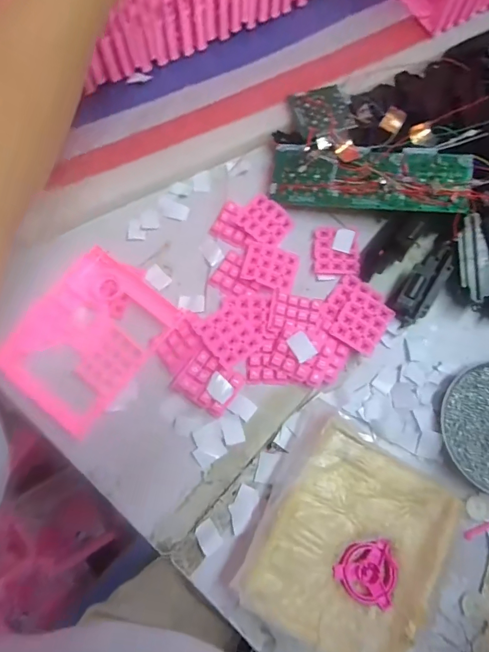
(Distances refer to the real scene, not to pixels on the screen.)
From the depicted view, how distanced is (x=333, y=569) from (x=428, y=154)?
0.442 m

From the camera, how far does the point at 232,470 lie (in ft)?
1.263

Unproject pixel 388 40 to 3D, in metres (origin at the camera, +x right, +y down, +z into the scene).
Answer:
(0.189, -0.371, 0.524)

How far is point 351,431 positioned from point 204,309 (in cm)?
20.4

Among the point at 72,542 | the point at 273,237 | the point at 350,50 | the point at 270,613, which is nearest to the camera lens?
the point at 270,613

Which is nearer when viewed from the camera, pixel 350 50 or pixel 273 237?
pixel 273 237

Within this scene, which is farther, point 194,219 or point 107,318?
point 194,219

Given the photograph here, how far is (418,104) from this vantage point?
46.9cm

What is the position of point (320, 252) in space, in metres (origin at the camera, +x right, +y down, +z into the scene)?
(0.089, -0.083, 0.456)

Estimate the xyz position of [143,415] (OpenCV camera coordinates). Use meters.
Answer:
(-0.102, 0.092, 0.407)

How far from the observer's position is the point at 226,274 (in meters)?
0.452

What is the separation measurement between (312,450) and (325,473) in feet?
0.081

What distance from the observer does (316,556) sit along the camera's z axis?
344 mm

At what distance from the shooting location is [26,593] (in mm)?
683

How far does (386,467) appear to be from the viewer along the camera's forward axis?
1.202ft

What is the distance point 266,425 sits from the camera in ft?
1.312

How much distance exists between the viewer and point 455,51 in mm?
525

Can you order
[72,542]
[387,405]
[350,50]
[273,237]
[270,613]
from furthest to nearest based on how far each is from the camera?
1. [72,542]
2. [350,50]
3. [273,237]
4. [387,405]
5. [270,613]

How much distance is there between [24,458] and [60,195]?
499 mm

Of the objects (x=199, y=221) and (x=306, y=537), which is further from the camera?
(x=199, y=221)

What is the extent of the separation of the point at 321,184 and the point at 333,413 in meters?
0.261

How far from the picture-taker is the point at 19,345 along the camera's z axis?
0.422m

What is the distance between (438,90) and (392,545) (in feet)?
1.664
